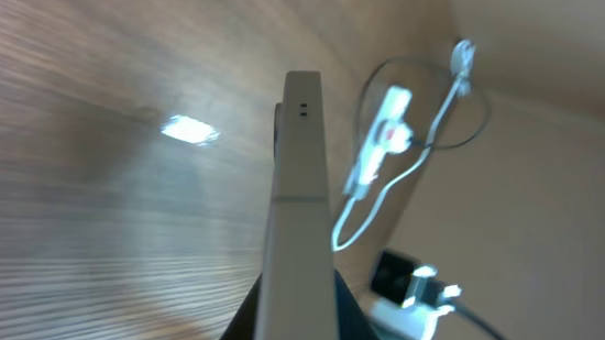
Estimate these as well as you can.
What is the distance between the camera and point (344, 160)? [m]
Along the camera's viewing axis, point (344, 160) is 0.581 m out.

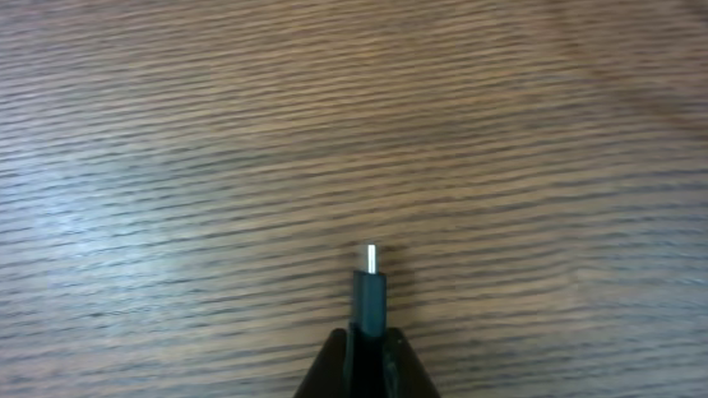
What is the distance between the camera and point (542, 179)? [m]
Along the camera's viewing axis, point (542, 179) is 0.100 m out.

